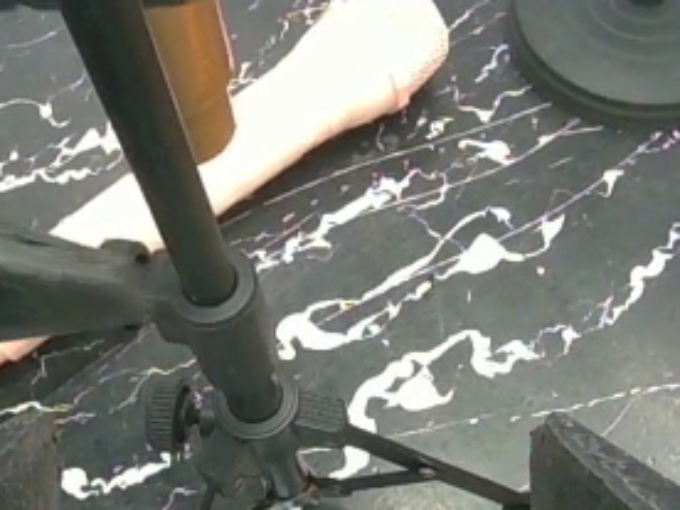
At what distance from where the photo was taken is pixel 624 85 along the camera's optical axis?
1.294ft

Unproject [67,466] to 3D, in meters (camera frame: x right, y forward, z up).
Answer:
(-0.100, 0.346, -0.078)

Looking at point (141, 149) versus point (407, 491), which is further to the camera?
point (407, 491)

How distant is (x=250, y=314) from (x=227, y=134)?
0.604 ft

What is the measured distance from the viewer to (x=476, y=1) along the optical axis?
0.438 meters

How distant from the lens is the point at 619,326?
36.0 centimetres

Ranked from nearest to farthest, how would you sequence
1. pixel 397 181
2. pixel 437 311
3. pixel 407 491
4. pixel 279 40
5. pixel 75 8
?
pixel 75 8 < pixel 407 491 < pixel 437 311 < pixel 397 181 < pixel 279 40

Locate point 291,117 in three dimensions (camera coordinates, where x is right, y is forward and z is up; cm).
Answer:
(-1.9, 37.4, 5.3)

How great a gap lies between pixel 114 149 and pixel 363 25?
0.118m

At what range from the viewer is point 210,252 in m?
0.174

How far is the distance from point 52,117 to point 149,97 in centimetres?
30.4

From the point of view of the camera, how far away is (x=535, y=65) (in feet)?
1.334

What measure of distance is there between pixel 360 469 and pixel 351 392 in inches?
1.15

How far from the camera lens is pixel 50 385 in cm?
36.2

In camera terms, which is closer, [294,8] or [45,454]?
[45,454]

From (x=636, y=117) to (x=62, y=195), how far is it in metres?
0.237

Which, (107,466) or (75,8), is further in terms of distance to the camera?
(107,466)

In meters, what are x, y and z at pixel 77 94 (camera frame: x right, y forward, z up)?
(-0.116, 0.427, 0.071)

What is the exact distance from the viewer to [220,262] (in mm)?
180

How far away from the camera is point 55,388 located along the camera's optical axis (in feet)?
1.185

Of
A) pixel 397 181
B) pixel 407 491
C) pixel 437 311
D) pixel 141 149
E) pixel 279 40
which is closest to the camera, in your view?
pixel 141 149

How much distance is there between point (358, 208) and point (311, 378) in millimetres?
75

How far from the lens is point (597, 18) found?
0.407m
